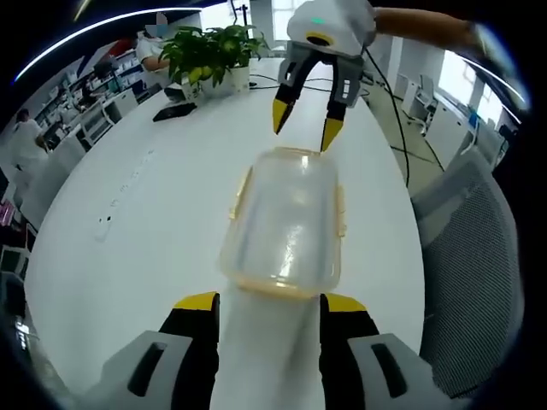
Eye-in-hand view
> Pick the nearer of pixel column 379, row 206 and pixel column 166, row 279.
Pixel column 166, row 279 is closest.
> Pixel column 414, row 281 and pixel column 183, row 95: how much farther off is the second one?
Around 369 mm deeper.
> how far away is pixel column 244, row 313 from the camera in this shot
That's 183 mm.
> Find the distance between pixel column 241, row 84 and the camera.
That's 530 mm.
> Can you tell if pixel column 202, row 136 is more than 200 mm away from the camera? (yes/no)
Yes
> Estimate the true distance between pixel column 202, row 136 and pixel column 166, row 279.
About 337 mm.
